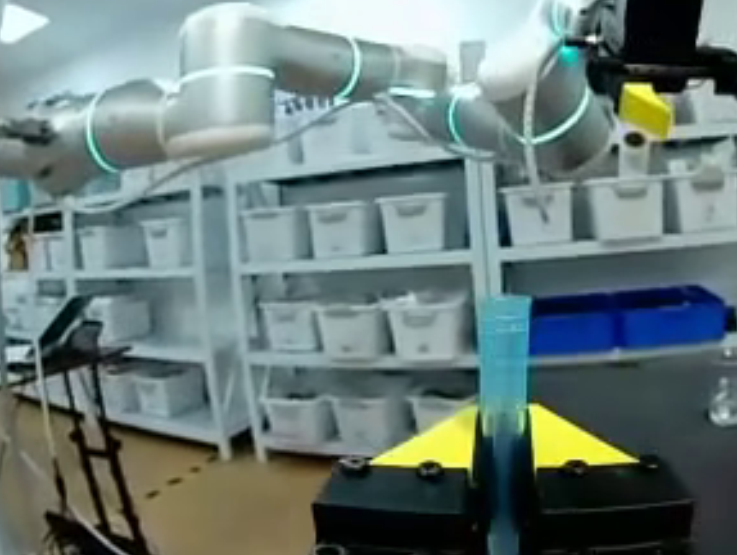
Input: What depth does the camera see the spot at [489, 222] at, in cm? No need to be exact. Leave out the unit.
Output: 206
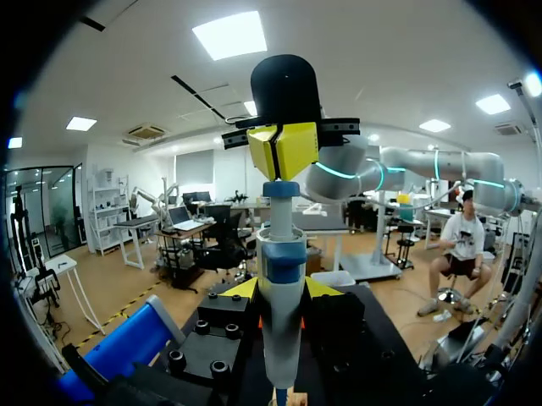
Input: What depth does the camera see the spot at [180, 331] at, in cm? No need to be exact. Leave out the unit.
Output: 22
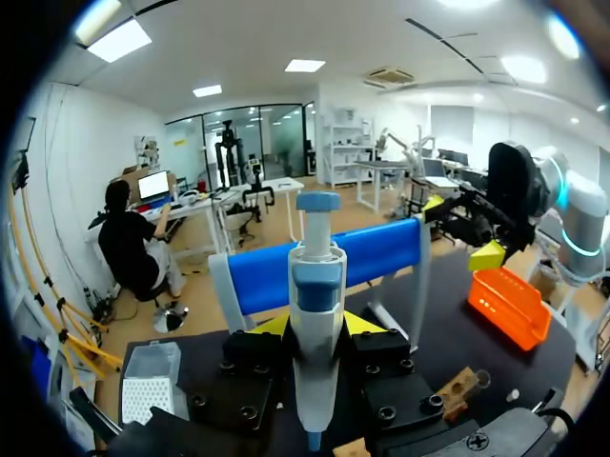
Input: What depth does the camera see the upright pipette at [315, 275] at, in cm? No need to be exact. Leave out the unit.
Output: 8
